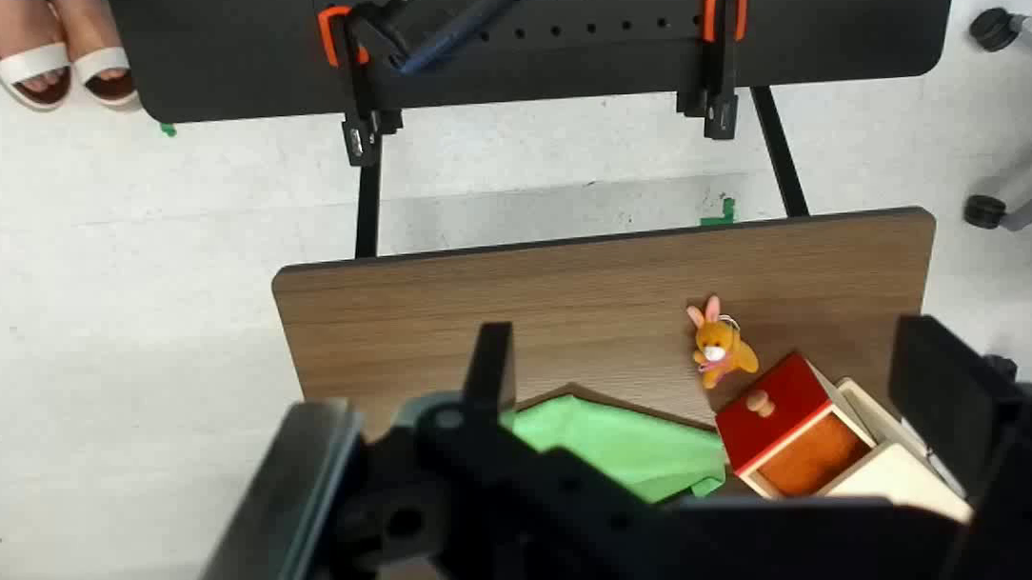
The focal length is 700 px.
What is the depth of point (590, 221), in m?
1.398
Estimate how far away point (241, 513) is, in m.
0.091
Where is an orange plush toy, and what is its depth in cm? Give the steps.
Position in the image: (725, 354)
Opposite edges: (705, 307), (729, 371)
Apparent size = √((729 − 705)² + (371 − 307)²) = 68 px
True size ≈ 6.6 cm
Depth = focal length × true size / apparent size = 700 × 6.6 / 68 = 67.9 cm
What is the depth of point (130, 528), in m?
1.726
